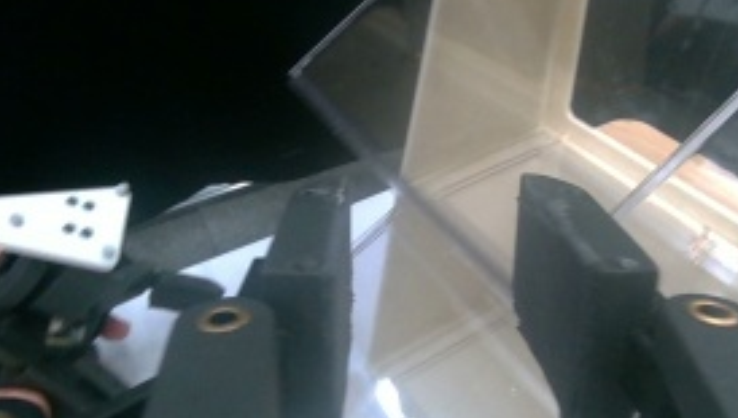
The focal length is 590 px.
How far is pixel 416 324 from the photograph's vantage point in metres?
0.351

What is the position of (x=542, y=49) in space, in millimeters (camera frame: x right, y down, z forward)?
(81, -74, 271)

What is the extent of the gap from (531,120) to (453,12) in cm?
8.3

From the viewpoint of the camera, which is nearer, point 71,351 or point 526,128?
point 71,351

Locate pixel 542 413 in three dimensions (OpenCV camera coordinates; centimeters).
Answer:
(9.7, 11.4, 31.8)

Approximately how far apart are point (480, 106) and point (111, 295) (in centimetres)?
21.2

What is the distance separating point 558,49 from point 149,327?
29.3 centimetres

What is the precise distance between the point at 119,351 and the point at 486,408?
22.5 cm

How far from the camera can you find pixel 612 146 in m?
0.273

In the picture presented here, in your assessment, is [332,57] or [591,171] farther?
[591,171]

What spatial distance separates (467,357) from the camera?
1.150ft

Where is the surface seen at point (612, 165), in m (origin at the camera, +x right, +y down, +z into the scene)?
(0.115, -0.020, 0.273)

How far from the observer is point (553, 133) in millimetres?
292

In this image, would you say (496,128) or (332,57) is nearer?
(332,57)

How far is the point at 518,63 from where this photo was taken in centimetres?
26.7

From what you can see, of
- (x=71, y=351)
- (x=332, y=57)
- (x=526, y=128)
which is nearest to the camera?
(x=332, y=57)

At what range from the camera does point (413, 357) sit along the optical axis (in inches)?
13.94

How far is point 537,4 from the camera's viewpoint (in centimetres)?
25.4

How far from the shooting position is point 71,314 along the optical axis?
26.3cm

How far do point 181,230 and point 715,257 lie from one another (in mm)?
1303

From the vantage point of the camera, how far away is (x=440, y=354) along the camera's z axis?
35.3 cm

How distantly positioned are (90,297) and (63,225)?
39mm

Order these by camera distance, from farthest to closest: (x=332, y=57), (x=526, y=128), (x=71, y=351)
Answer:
(x=526, y=128) > (x=71, y=351) > (x=332, y=57)
